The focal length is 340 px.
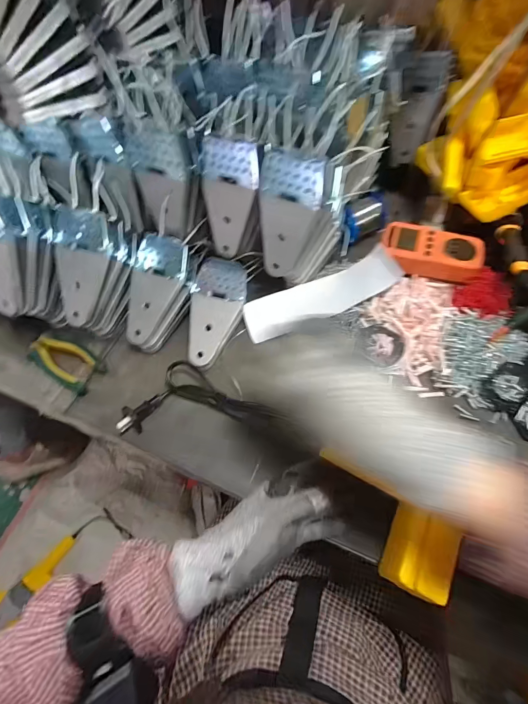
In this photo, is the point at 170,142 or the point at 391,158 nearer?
the point at 170,142

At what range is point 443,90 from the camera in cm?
46.5

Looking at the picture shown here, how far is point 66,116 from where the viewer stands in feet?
1.23

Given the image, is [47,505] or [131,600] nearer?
[131,600]

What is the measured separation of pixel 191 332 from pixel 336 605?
1.389 ft

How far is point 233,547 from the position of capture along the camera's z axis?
0.28 metres

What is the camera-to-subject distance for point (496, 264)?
1.462 feet

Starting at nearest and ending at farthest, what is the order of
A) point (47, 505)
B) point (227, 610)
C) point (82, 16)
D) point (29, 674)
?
point (29, 674)
point (82, 16)
point (227, 610)
point (47, 505)

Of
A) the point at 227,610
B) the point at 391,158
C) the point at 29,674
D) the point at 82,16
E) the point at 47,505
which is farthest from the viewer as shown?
the point at 47,505

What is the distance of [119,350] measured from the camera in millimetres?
470

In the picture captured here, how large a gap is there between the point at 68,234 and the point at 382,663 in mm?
653

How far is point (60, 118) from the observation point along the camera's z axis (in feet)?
1.21

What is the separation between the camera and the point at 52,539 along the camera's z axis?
1.04m

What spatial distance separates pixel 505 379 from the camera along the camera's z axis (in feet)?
1.36

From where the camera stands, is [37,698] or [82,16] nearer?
[37,698]

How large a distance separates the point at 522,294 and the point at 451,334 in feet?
0.34

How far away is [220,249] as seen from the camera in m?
0.44

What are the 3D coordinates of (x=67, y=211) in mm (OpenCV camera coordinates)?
(-233, -167, 401)

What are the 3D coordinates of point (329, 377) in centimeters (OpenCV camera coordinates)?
(4.6, 1.8, 23.8)

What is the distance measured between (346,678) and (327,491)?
0.22 meters

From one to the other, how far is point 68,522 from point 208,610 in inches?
33.84

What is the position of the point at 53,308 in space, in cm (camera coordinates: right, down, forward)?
(-27.9, -5.8, 44.9)

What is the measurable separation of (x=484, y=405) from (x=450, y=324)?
108mm
